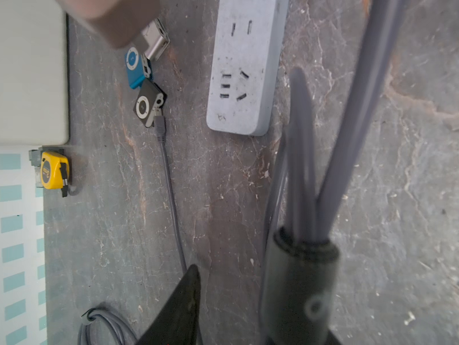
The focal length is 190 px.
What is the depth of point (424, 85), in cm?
10.7
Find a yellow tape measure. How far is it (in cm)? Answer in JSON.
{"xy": [52, 170], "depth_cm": 30.8}
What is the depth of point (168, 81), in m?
0.206
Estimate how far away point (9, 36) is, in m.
0.251
